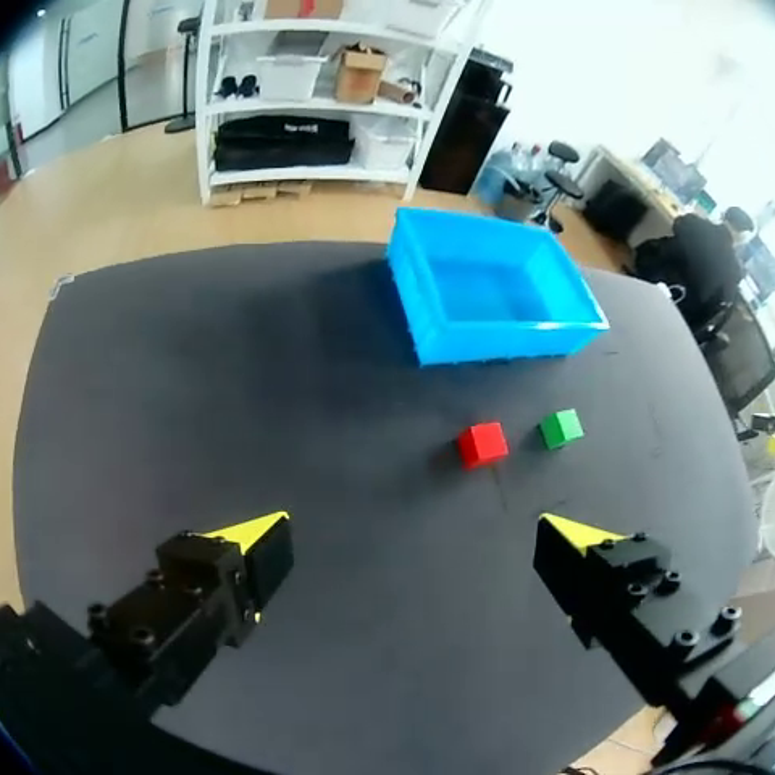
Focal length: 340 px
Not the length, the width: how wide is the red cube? It's about 4.5 cm across.
